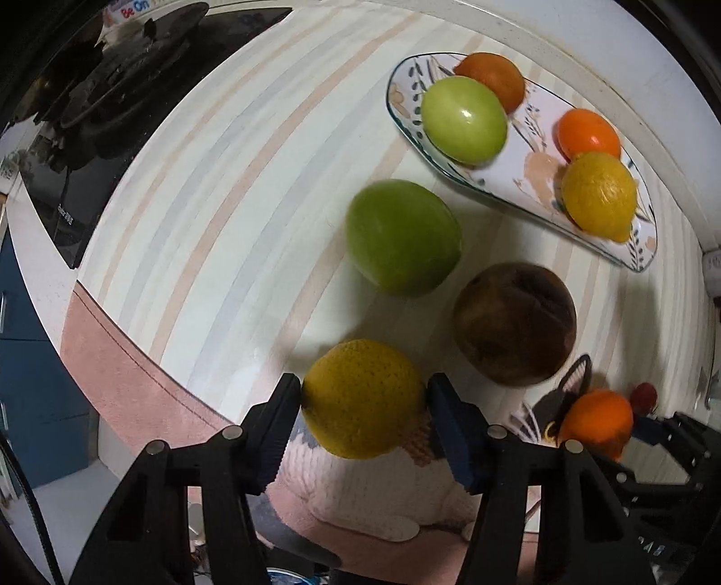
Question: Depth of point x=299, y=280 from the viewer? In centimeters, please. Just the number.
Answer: 15.2

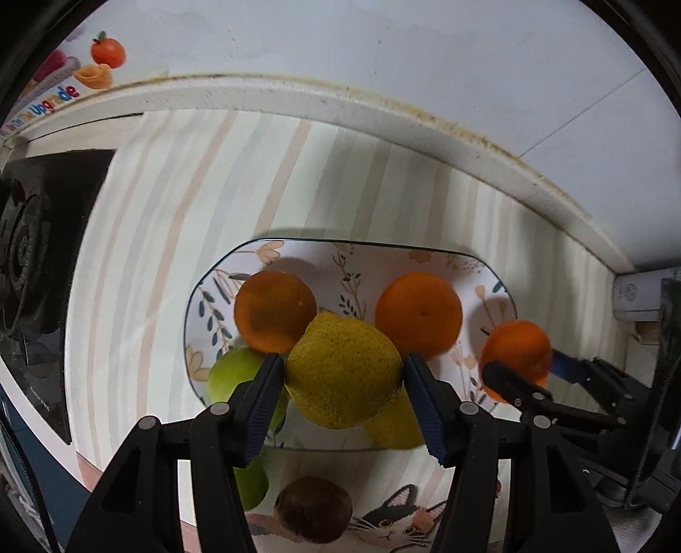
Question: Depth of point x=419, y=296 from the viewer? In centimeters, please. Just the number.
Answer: 15.6

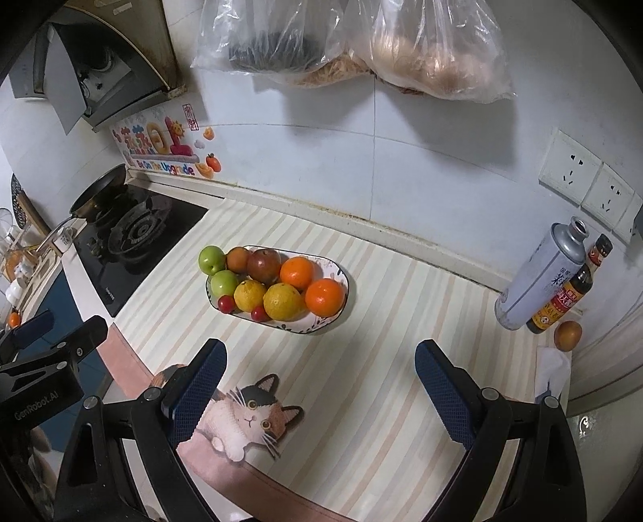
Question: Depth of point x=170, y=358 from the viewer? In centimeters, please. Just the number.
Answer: 37.9

